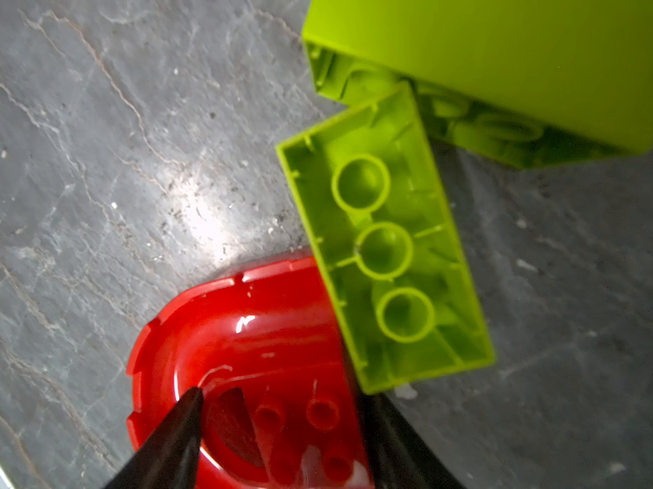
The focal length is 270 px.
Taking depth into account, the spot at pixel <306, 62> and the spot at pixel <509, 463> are 14 cm apart.
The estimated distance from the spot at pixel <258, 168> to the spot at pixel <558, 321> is 10 cm.
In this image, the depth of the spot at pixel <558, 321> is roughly 9 cm.
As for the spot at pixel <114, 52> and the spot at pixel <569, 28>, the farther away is the spot at pixel <114, 52>.
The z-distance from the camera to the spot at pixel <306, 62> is 8 cm.
